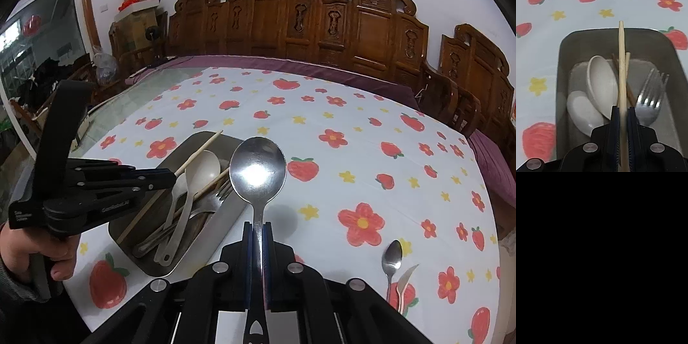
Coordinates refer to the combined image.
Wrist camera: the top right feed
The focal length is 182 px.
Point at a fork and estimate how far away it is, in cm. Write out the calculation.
Position in the image: (650, 99)
Endpoints: (638, 93), (662, 101)
Size in pixels = sqrt((662 - 638)^2 + (101 - 93)^2) = 25 px
Real size ≈ 2.8 cm
Distance from the camera = focal length * real size / size in pixels = 182 * 2.8 / 25 = 20.4 cm
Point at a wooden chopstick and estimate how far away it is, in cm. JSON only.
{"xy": [621, 58], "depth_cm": 15.3}
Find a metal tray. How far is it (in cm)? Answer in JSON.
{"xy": [683, 80], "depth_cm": 17.3}
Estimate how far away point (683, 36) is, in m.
0.29
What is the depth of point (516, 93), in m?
0.20
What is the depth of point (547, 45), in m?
0.24
